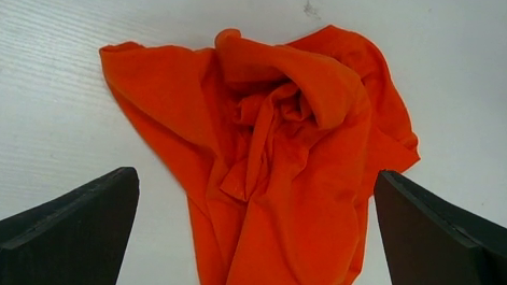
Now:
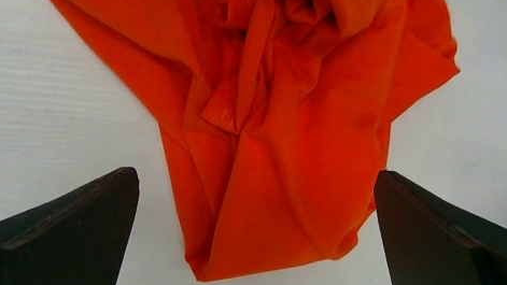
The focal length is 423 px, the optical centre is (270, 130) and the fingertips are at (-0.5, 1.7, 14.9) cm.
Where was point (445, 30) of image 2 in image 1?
[406, 128]
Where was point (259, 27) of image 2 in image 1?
[263, 123]
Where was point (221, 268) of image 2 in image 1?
out of view
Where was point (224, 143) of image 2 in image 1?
[236, 211]
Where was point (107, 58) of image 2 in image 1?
[155, 146]
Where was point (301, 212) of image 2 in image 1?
[295, 265]
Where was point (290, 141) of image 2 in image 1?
[285, 207]
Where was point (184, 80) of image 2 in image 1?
[209, 162]
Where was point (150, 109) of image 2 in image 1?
[181, 183]
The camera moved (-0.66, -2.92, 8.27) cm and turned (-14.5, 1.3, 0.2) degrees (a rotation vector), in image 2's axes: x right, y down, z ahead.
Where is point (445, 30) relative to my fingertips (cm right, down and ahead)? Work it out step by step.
In image 1: (406, 128)
Lens distortion: small
With the camera's turn undone = (406, 128) rotated by (14.5, -1.3, -0.2) degrees = (400, 18)
Disparity in x = 400 - 445 = -45 px
Pixels from centre = 400 - 270 = 130 px
Depth = (focal length × move right - pixels from centre × move ahead) / disparity = (423 × (-0.66) - 130 × 8.27) / (-45) = (-279.18 - 1075.1) / (-45) = -1354.28 / (-45) = 30.1 cm
Right of the camera = (x - centre x) × depth / focal length = (445 - 270) × 30.1 / 423 = 12.5 cm
Down from the camera = (y - centre y) × depth / focal length = (30 - 130) × 30.1 / 423 = -7.1 cm
Offset = (right, down, depth) - fingertips = (12.5, -7.1, 30.1) - (-0.5, 1.7, 14.9) = (13.0, -8.8, 15.2) cm
Is that point where the fingertips would close? no
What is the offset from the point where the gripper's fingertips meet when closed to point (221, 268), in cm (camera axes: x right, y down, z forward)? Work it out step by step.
In image 1: out of view, so can't triangulate
Depth by eye ≈ 25.6 cm
Right of the camera = (x - centre x) × depth / focal length = (221 - 270) × 25.6 / 423 = -3.0 cm
Down from the camera = (y - centre y) × depth / focal length = (268 - 130) × 25.6 / 423 = 8.4 cm
Offset = (right, down, depth) - fingertips = (-3.0, 8.4, 25.6) - (-0.5, 1.7, 14.9) = (-2.5, 6.7, 10.7) cm
Is that point where the fingertips would close? no
